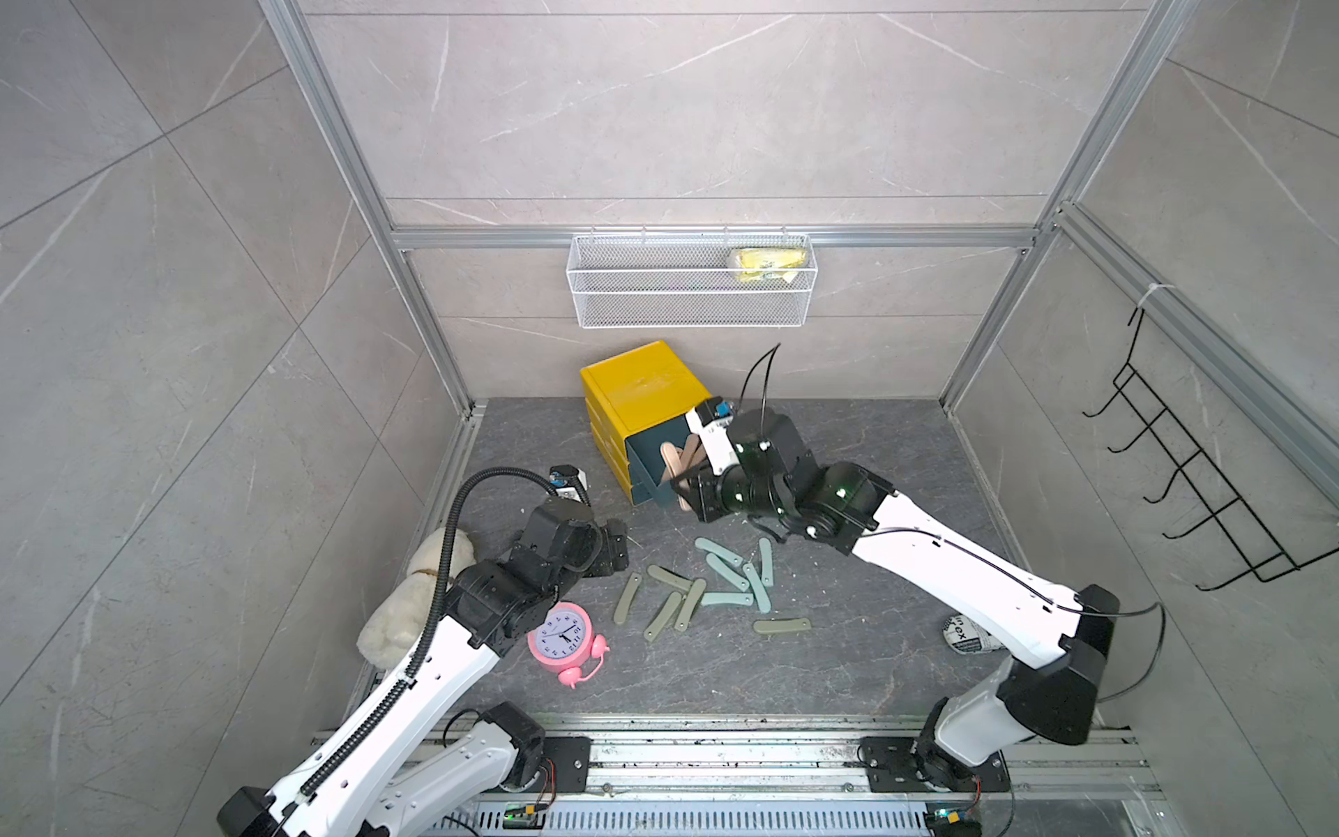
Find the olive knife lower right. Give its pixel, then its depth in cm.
(763, 626), 88.2 cm
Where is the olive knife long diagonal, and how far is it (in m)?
(698, 589), 0.919 m
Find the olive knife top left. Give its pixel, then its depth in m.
(674, 578), 0.939 m
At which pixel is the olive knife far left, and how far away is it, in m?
(619, 614), 0.893 m
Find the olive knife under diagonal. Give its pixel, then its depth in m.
(653, 630), 0.878 m
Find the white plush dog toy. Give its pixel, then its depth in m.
(397, 630), 0.755 m
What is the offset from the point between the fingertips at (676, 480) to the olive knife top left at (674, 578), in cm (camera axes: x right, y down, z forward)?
-0.7, 19.6, 22.5
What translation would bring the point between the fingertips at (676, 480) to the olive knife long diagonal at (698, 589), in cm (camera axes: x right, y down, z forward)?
3.7, 21.0, 20.6
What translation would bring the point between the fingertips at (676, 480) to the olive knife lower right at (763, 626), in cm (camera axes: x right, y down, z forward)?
15.0, 26.3, 16.9
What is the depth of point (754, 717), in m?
0.814
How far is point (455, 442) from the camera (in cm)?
122.3
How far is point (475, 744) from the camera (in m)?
0.607
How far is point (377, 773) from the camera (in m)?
0.412
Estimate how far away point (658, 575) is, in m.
0.948
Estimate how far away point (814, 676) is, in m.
0.835
